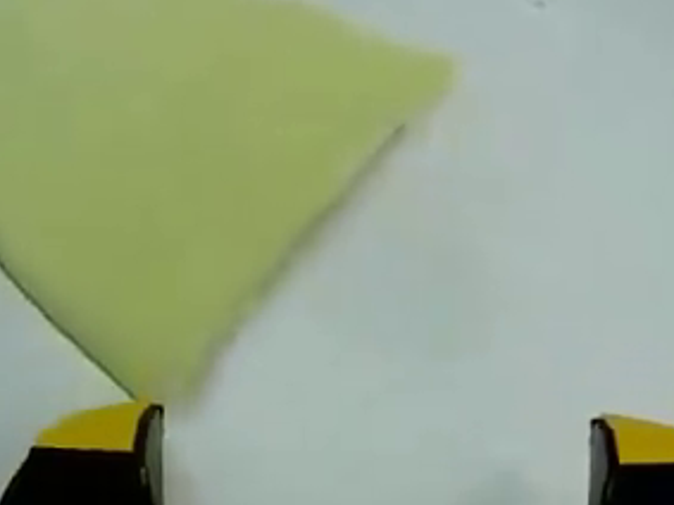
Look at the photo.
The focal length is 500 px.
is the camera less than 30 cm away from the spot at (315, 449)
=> yes
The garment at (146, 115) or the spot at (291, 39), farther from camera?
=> spot at (291, 39)
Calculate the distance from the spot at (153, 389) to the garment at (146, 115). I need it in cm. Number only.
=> 13.0
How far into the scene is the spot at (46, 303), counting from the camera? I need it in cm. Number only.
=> 15.7
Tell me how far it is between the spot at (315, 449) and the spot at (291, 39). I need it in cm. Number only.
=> 21.5
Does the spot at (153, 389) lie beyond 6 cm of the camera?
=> yes
